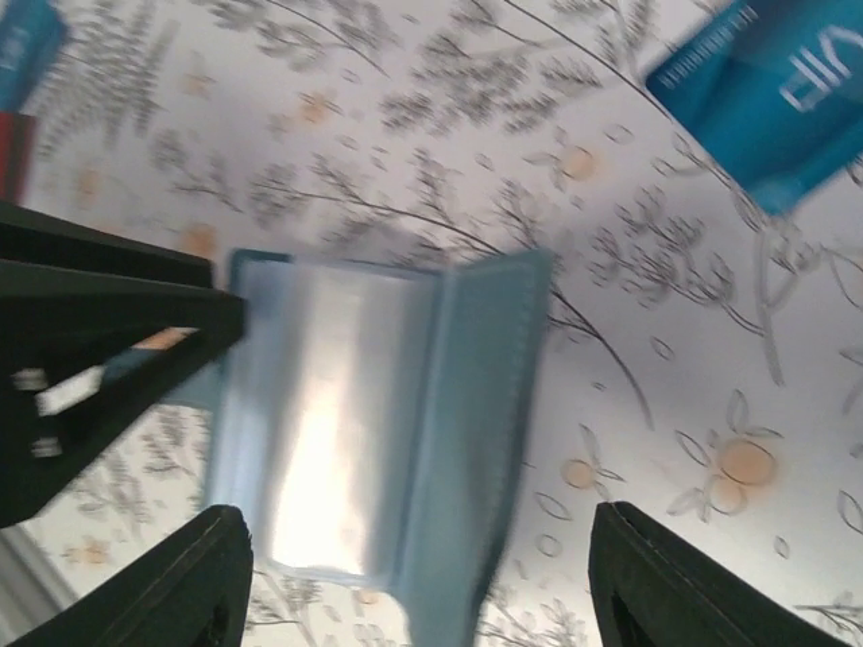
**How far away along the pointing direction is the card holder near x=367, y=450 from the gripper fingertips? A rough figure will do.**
0.07 metres.

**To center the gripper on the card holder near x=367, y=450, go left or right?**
Left.

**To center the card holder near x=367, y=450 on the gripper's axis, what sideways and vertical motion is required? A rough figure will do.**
0.02 metres to the left, 0.04 metres down.

